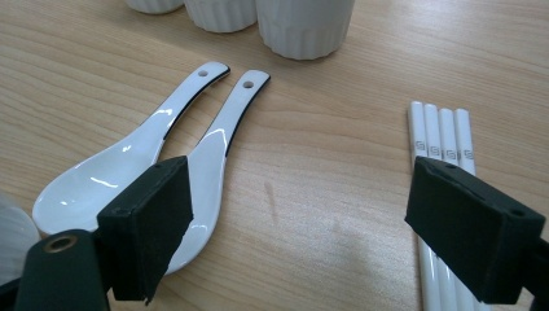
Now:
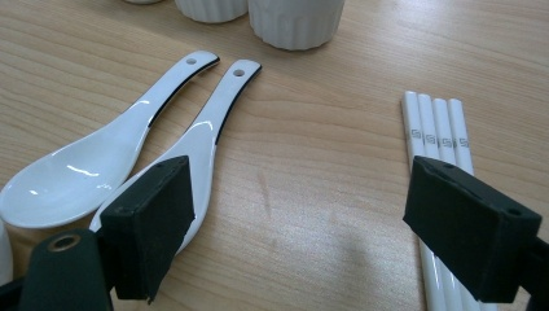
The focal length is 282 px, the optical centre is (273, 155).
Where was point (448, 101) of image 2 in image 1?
[454, 111]
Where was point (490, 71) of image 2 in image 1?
[500, 79]
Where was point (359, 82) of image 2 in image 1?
[366, 91]
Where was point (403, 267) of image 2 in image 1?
[402, 277]
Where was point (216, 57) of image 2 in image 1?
[227, 68]
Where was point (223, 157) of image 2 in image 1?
[233, 167]
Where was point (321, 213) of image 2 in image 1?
[325, 222]
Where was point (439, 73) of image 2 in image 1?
[448, 81]
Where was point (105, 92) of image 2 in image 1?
[124, 104]
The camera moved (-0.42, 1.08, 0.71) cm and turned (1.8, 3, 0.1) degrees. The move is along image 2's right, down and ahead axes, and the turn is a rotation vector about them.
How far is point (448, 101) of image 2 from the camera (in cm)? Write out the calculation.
Match in image 1: (454, 111)
Lens distortion: small
Without the rotation = (454, 111) rotated by (-1.8, -3, -0.1) degrees = (433, 121)
Disparity in y = 121 − 101 = 20 px
Pixels from centre = 121 − 155 = -34 px
Depth = (focal length × move down − pixels from centre × move ahead) ÷ disparity = (282 × 1.08 − (-34) × 0.71) ÷ 20 = (304.56 − (-24.14)) ÷ 20 = 328.7 ÷ 20 = 16.4 cm
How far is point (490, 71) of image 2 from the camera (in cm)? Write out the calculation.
Match in image 1: (500, 79)
Lens distortion: small
Without the rotation = (500, 79) rotated by (-1.8, -3, -0.1) degrees = (475, 91)
Disparity in y = 91 − 71 = 20 px
Pixels from centre = 91 − 155 = -64 px
Depth = (focal length × move down − pixels from centre × move ahead) ÷ disparity = (282 × 1.08 − (-64) × 0.71) ÷ 20 = (304.56 − (-45.44)) ÷ 20 = 350 ÷ 20 = 17.5 cm
